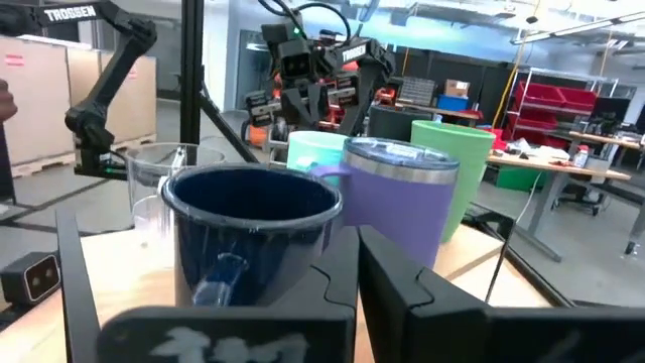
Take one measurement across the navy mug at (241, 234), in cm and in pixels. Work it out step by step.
True size ~ 7.8 cm
Edge pixels: (174, 236), (330, 232)
Size in pixels = sqrt((330 - 174)**2 + (236 - 232)**2) = 156 px
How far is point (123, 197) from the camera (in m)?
2.75
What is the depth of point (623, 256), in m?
2.90
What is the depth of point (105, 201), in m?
2.62
